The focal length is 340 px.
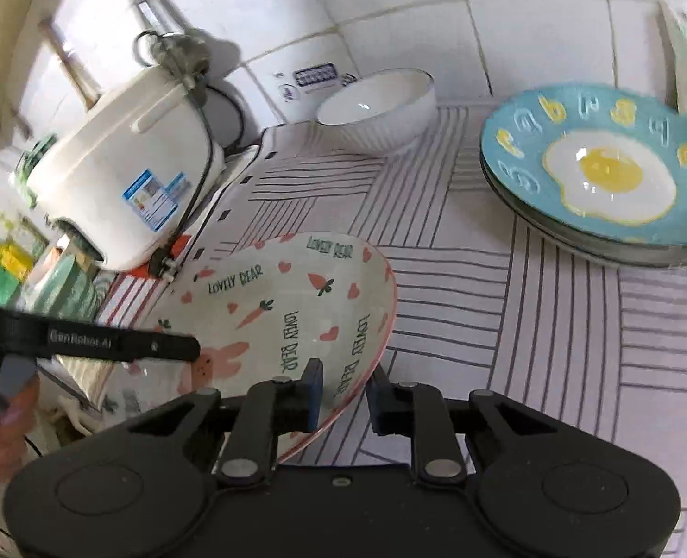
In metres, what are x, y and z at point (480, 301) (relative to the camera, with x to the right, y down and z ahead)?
(0.078, 0.013, 0.187)

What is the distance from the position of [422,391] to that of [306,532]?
57mm

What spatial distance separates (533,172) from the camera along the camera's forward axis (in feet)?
0.691

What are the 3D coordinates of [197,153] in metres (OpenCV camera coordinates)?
(-0.192, -0.168, 0.406)

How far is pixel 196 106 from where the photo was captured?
0.406 metres

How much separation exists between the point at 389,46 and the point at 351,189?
0.610 ft

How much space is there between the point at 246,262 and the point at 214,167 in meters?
0.275

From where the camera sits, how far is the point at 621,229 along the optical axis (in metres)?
0.134

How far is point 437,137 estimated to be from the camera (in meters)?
0.309

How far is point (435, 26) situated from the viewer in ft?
0.925

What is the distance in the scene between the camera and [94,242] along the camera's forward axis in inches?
13.53

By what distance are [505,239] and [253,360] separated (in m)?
0.173

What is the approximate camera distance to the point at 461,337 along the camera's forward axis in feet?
0.585

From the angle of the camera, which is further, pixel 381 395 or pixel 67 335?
pixel 67 335

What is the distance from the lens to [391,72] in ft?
1.037

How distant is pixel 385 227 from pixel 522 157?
0.390ft

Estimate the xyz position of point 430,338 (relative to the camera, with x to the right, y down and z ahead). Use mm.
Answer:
(49, 33, 186)

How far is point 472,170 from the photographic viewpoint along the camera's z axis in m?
0.259

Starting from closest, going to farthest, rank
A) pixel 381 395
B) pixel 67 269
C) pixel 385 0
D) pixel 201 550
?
pixel 201 550 → pixel 381 395 → pixel 385 0 → pixel 67 269

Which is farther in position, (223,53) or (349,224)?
(223,53)

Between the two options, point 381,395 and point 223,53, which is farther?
point 223,53

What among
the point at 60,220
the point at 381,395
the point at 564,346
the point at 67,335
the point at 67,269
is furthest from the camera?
the point at 67,269

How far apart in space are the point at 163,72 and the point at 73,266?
28.5cm
